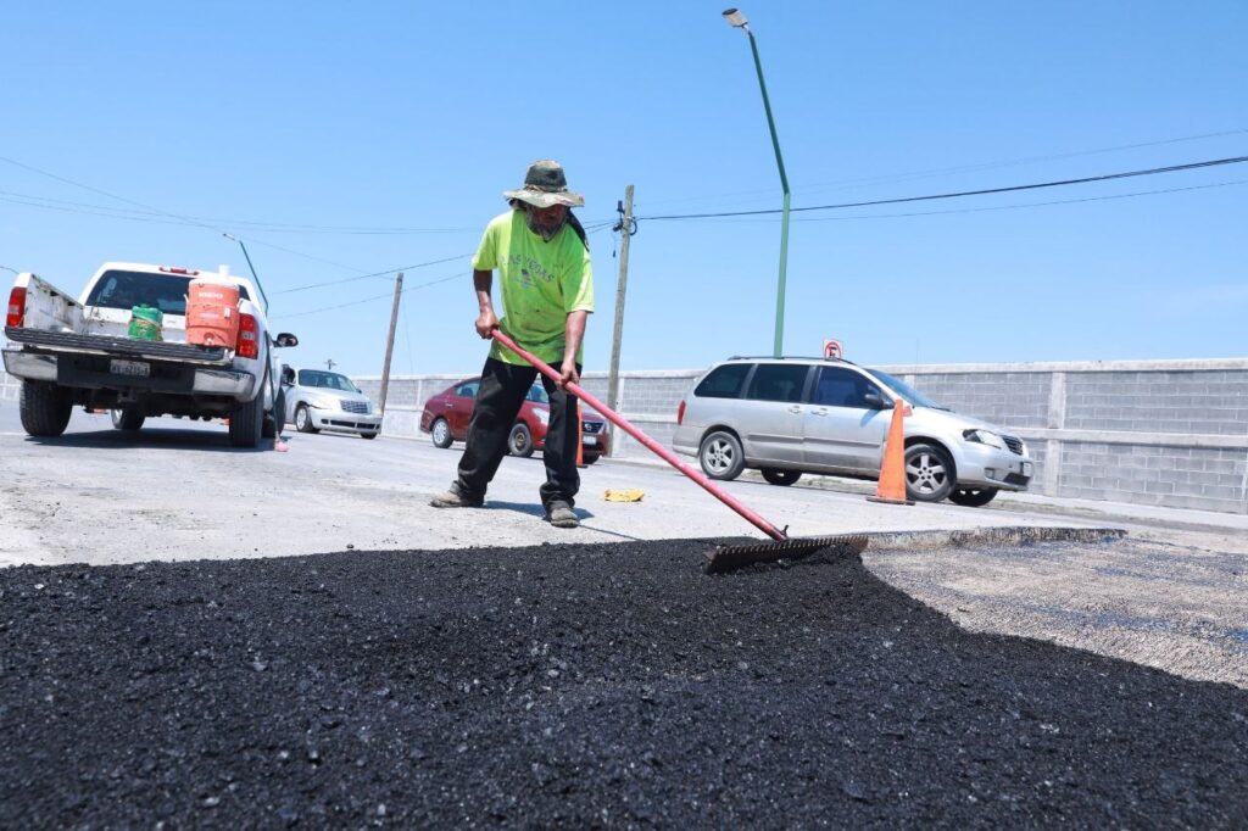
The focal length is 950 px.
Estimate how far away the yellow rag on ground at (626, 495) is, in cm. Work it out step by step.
Endpoints: (603, 495), (644, 496)
Actual size ≈ 28.4 cm
Apparent size = √((644 − 603)² + (496 − 495)²) = 41 px
Distance from the camera = focal length × actual size / apparent size = 950 × 28.4 / 41 = 658.0 cm
